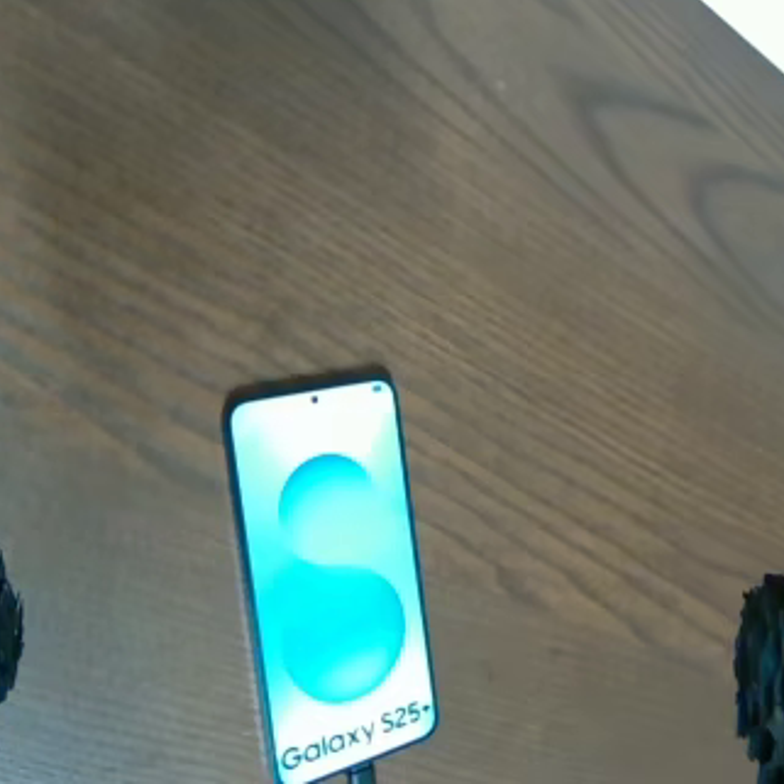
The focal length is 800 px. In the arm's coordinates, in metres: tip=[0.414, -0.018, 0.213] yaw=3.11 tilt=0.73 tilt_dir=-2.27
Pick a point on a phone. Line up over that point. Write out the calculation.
Phone: pixel (313, 438)
Going straight down, the gripper lands at: (79, 483)
Offset right in the image ≈ 0.088 m
Offset up in the image ≈ 0.017 m
Image right, in the arm's axes = (cos(yaw), sin(yaw)) = (cos(3.11), sin(3.11)) = (-1.000, 0.032)
Image up, in the arm's axes = (-sin(yaw), cos(yaw)) = (-0.032, -1.000)
Move = offset right × image right + offset up × image up = 0.088 × (-1.000, 0.032) + 0.017 × (-0.032, -1.000) = (-0.089, -0.014) m
Target = tip + move = (0.414, -0.018) + (-0.089, -0.014) = (0.325, -0.032) m
Distance to move = √((-0.089)² + (-0.014)²) = 0.090 m
Lined up before moving (within 0.02 m)? 0.090 ≥ 0.02, so no
